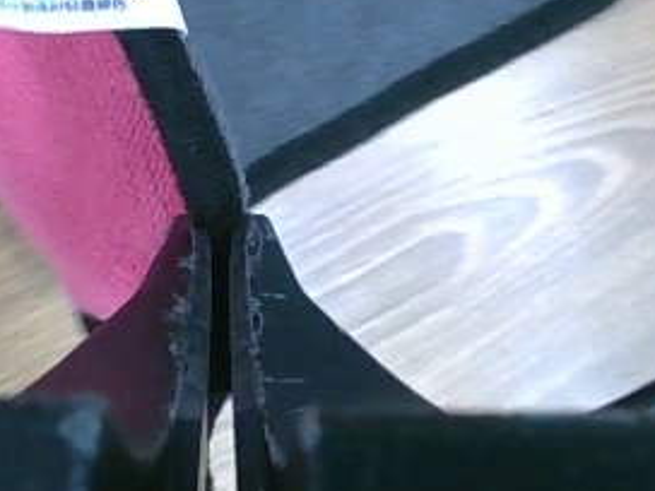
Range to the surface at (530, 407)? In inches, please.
11.1in

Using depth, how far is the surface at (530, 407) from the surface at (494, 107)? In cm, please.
8.9cm

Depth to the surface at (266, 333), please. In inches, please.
3.8in

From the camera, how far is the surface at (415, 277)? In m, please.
0.258m

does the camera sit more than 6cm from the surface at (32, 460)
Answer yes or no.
No

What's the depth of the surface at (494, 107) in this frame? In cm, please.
24.9cm

